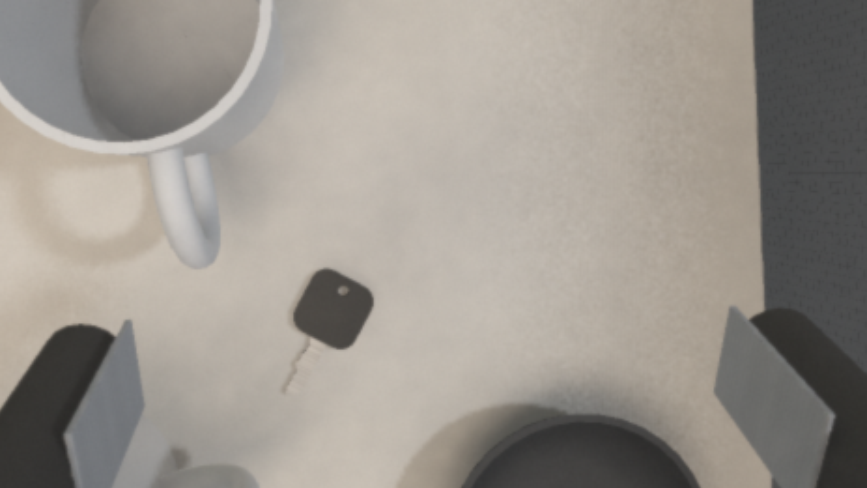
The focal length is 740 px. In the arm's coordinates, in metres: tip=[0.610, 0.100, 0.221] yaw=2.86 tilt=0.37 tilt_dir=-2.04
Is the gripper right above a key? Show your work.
Key: at (327, 318)
Going straight down, the gripper lands at: (355, 241)
Offset right in the picture ≈ -0.011 m
Offset up in the picture ≈ -0.029 m
Picture right, in the arm's axes = (cos(yaw), sin(yaw)) = (cos(2.86), sin(2.86)) = (-0.961, 0.278)
Picture up, in the arm's axes = (-sin(yaw), cos(yaw)) = (-0.278, -0.961)
Move = offset right × picture right + offset up × picture up = -0.011 × (-0.961, 0.278) + (-0.029) × (-0.278, -0.961) = (0.019, 0.025) m
Goal = tip + move = (0.610, 0.100) + (0.019, 0.025) = (0.629, 0.125) m
Length of the move = √(0.019² + 0.025²) = 0.031 m
Lined up (within 0.02 m)? 0.031 ≥ 0.02, so no
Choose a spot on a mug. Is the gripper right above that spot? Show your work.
Mug: at (127, 23)
Going straight down, the gripper lands at: (355, 241)
Offset right in the picture ≈ -0.084 m
Offset up in the picture ≈ 0.085 m
Picture right, in the arm's axes = (cos(yaw), sin(yaw)) = (cos(2.86), sin(2.86)) = (-0.961, 0.278)
Picture up, in the arm's axes = (-sin(yaw), cos(yaw)) = (-0.278, -0.961)
Move = offset right × picture right + offset up × picture up = -0.084 × (-0.961, 0.278) + 0.085 × (-0.278, -0.961) = (0.057, -0.105) m
Goal = tip + move = (0.610, 0.100) + (0.057, -0.105) = (0.667, -0.005) m
Length of the move = √(0.057² + (-0.105)²) = 0.119 m
Lined up (within 0.02 m)? 0.119 ≥ 0.02, so no
